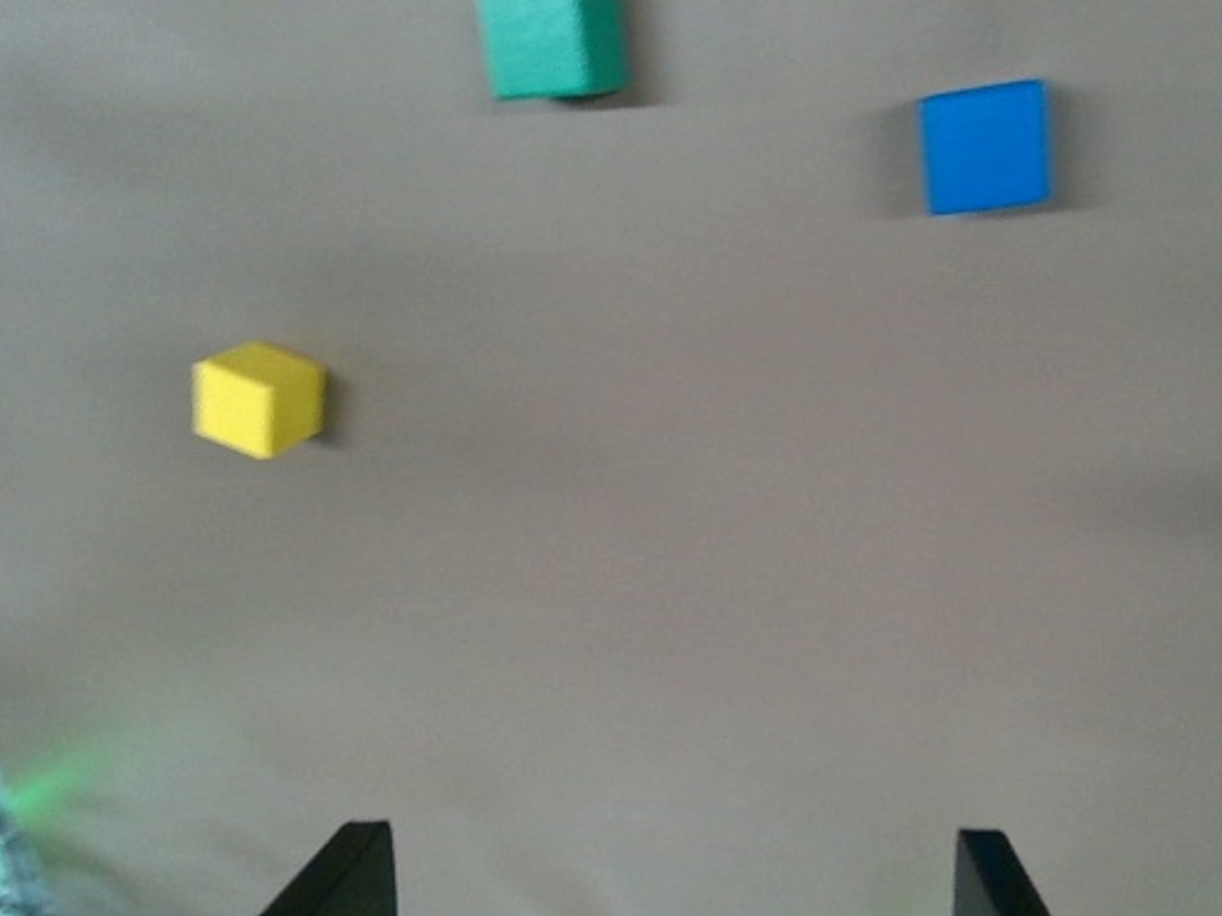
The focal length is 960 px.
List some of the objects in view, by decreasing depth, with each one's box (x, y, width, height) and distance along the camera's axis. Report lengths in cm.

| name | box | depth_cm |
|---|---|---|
| yellow cube | [193, 343, 133, 116] | 56.0 |
| blue cube | [921, 79, 131, 136] | 40.5 |

